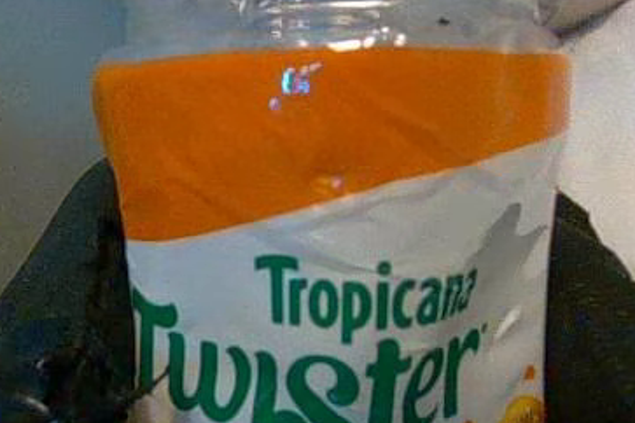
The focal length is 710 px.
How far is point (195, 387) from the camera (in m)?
0.062
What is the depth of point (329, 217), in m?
0.057
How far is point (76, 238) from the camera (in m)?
0.067
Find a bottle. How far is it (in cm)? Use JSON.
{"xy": [329, 387], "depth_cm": 5.8}
